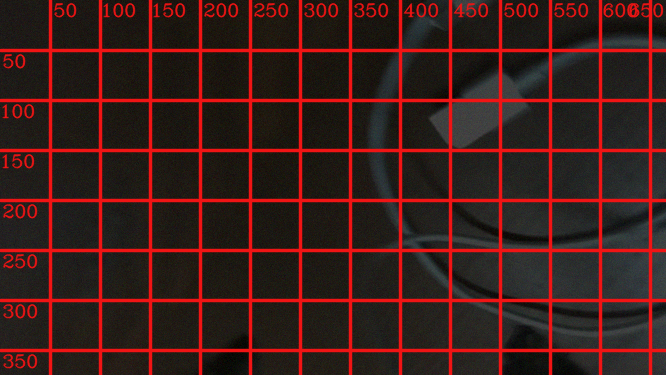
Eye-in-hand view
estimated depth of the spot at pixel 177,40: 17.1 centimetres
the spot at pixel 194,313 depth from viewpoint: 24.3 centimetres
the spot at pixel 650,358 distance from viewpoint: 16.9 centimetres
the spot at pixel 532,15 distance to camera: 13.1 centimetres
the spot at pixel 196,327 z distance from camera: 24.7 centimetres
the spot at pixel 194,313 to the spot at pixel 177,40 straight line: 13.6 centimetres
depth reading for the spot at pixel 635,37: 12.3 centimetres
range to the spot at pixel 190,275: 22.9 centimetres
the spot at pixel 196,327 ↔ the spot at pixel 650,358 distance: 20.6 centimetres
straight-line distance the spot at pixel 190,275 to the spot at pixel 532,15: 18.1 centimetres
